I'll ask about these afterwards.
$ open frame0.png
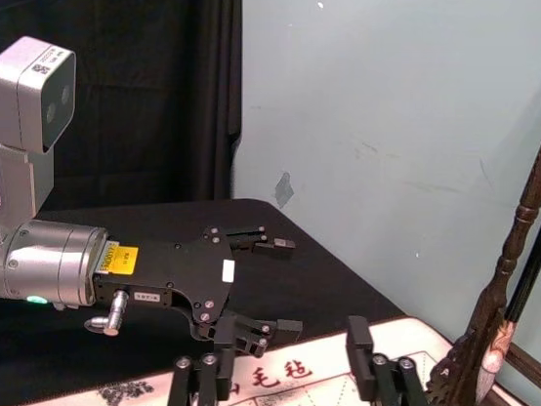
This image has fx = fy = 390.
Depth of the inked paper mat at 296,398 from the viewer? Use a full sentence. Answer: Seen from the camera, the inked paper mat at 296,398 lies at a depth of 13.2 in.
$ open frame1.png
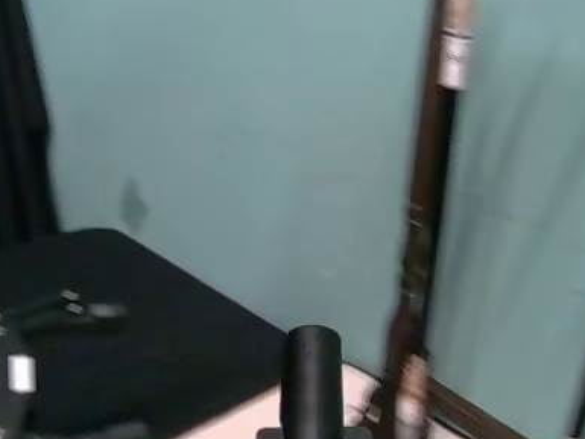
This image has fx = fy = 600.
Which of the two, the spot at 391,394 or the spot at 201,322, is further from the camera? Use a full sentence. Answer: Comparing how far the spot at 391,394 and the spot at 201,322 are from the camera, the farther is the spot at 201,322.
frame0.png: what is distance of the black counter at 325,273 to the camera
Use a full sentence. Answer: The distance between the camera and the black counter at 325,273 comes out to 21.2 in.
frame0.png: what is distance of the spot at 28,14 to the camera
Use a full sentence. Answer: The spot at 28,14 is at a depth of 26.2 in.
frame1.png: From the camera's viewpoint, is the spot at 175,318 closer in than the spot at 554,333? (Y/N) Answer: N
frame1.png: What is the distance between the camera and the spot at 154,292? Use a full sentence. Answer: Looking through the camera, the spot at 154,292 is about 24.4 in away.
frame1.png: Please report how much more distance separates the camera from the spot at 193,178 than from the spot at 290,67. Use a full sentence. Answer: From the camera, the spot at 193,178 is more distant than the spot at 290,67 by 5.5 in.
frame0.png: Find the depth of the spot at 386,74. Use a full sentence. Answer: The distance between the lens and the spot at 386,74 is 19.4 in.
